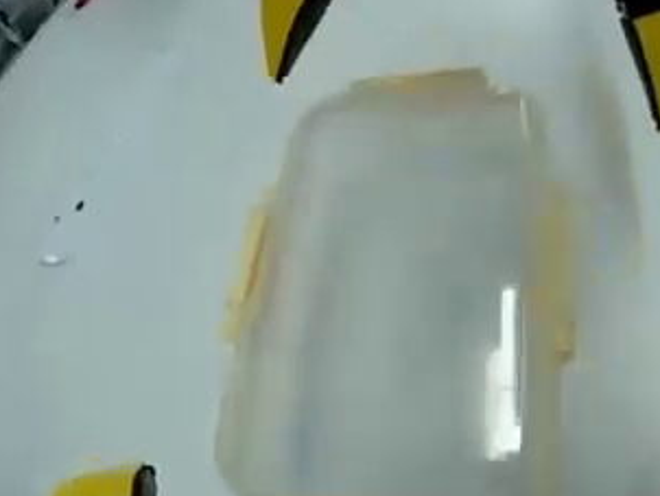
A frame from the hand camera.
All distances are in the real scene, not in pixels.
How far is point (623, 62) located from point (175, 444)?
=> That's roughly 363 millimeters.
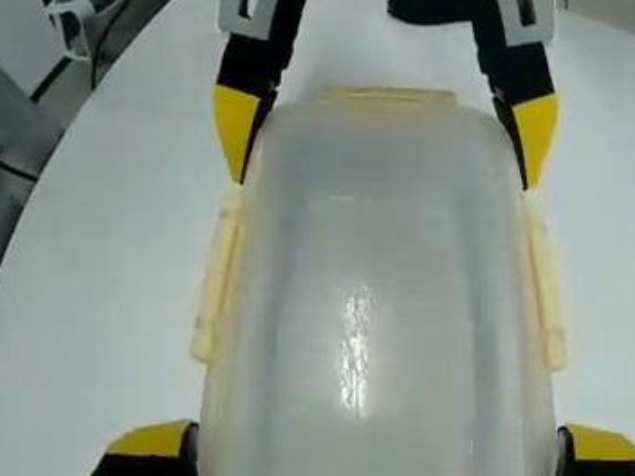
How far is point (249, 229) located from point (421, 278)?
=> That's roughly 60 millimeters.
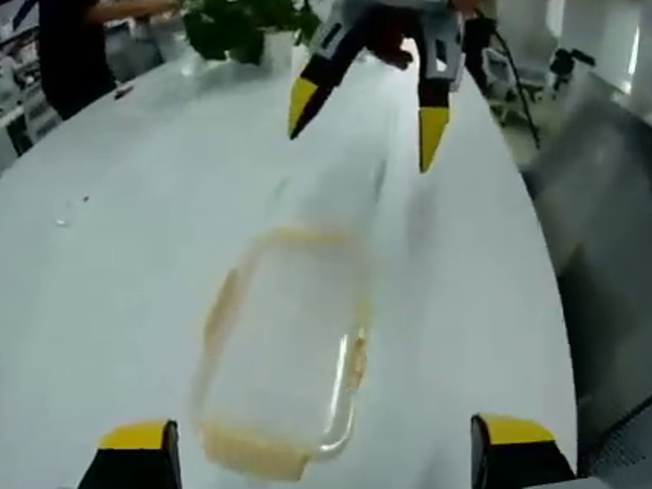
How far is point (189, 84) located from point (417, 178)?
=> That's roughly 707 millimeters.
